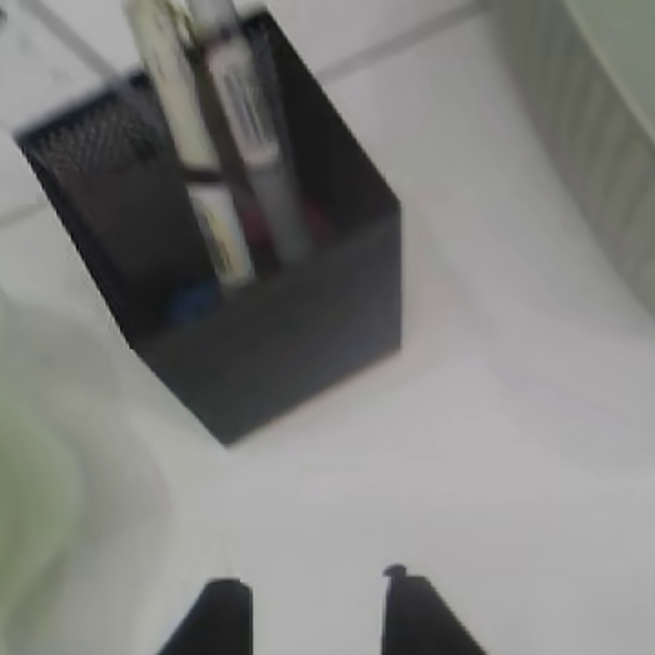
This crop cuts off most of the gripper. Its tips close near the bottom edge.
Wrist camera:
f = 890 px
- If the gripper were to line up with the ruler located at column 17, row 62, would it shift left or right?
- I'd say left.
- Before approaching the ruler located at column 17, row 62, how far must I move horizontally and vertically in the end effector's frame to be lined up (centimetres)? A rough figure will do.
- Go 7 centimetres to the left and 7 centimetres up.
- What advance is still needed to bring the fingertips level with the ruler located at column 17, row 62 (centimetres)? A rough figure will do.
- 12 centimetres ahead.
